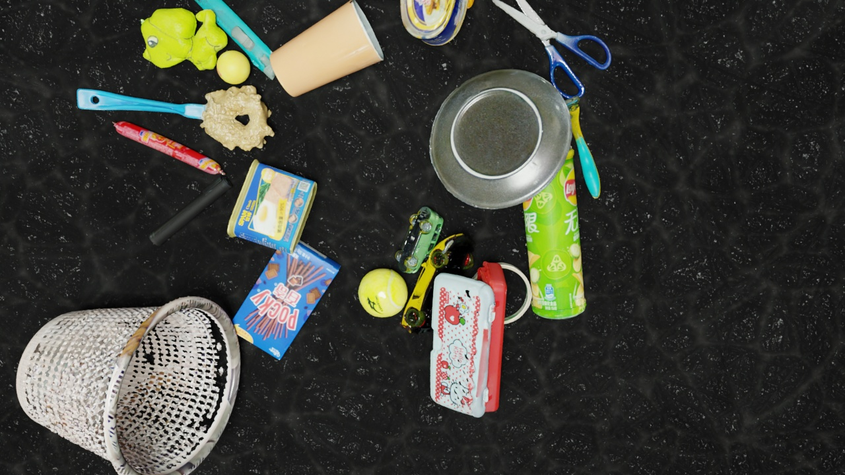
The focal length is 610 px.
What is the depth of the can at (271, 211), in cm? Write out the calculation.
Edge pixels: (286, 171), (259, 244)
Actual size: about 9.9 cm
Size in the image = sqrt((286 - 259)^2 + (244 - 171)^2) = 78 px
Distance from the camera = focal length * actual size / size in the image = 610 * 9.9 / 78 = 77.4 cm
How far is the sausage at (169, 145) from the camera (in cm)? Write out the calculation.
Edge pixels: (113, 122), (223, 171)
Actual size: about 15.6 cm
Size in the image = sqrt((223 - 113)^2 + (171 - 122)^2) = 120 px
Distance from the camera = focal length * actual size / size in the image = 610 * 15.6 / 120 = 79.3 cm
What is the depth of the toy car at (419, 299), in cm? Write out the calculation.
Edge pixels: (467, 235), (403, 326)
Actual size: about 14.7 cm
Size in the image = sqrt((467 - 403)^2 + (326 - 235)^2) = 111 px
Distance from the camera = focal length * actual size / size in the image = 610 * 14.7 / 111 = 80.8 cm
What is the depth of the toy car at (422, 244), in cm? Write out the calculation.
Edge pixels: (429, 207), (404, 272)
Actual size: about 9.2 cm
Size in the image = sqrt((429 - 404)^2 + (272 - 207)^2) = 70 px
Distance from the camera = focal length * actual size / size in the image = 610 * 9.2 / 70 = 80.2 cm
